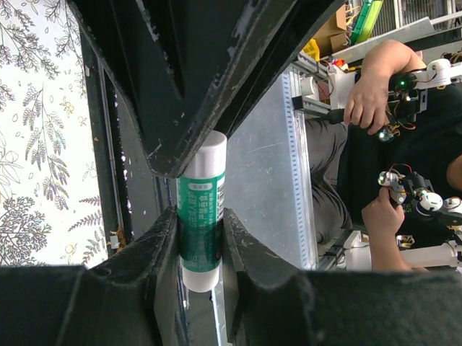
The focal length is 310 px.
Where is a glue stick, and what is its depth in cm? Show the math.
Location: (200, 183)
Endpoints: (177, 210), (222, 212)
Span in pixels = √((222 − 177)² + (212 − 210)²) = 45 px
Real span ≈ 1.8 cm
Depth = focal length × real span / span in pixels = 310 × 1.8 / 45 = 12.4 cm
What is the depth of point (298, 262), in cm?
69.0
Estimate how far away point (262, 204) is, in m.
0.569
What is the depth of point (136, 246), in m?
0.095
